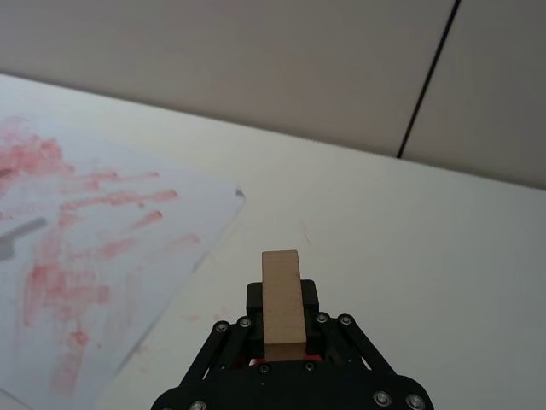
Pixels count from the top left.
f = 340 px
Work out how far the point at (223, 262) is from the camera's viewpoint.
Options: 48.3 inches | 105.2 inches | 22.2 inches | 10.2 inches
10.2 inches
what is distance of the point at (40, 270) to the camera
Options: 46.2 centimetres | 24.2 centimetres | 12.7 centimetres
24.2 centimetres
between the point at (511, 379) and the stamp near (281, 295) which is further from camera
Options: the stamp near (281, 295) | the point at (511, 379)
the point at (511, 379)
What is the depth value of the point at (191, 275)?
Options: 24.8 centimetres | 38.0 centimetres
24.8 centimetres
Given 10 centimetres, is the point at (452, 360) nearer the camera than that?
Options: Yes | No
No
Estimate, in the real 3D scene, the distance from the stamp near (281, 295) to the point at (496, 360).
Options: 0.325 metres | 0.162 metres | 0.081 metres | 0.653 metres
0.162 metres
